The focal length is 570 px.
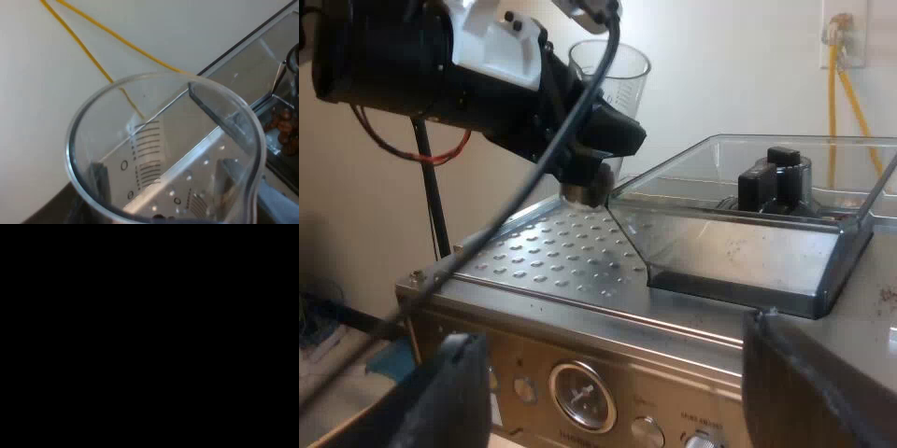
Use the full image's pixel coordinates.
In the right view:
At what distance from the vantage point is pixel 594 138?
1.115 ft

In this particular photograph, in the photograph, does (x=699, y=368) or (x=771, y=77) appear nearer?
(x=699, y=368)

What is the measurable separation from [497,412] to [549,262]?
10.1 centimetres

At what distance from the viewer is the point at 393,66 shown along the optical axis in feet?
0.907

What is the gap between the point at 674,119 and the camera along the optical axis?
4.008ft

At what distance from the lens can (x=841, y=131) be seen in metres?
1.057

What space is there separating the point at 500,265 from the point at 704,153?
0.164 m

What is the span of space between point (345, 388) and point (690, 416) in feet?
7.332

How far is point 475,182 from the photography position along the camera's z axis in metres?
1.681

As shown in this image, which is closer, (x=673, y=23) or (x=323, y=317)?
(x=673, y=23)

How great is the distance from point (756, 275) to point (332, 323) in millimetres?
2728

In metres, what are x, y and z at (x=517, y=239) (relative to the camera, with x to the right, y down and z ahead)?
(-0.067, 0.004, 0.430)

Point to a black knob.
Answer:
[770, 172]

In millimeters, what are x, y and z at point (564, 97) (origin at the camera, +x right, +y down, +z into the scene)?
(-23, -77, 322)

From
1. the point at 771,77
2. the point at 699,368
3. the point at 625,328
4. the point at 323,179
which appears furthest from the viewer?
the point at 323,179

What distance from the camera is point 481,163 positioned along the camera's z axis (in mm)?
1638

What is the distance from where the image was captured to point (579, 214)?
471 mm

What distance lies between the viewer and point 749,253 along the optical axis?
298 mm
